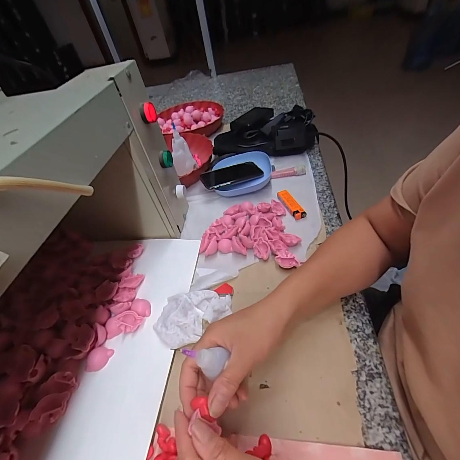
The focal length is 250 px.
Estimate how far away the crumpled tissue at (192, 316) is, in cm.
35.8
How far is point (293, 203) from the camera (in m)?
0.499
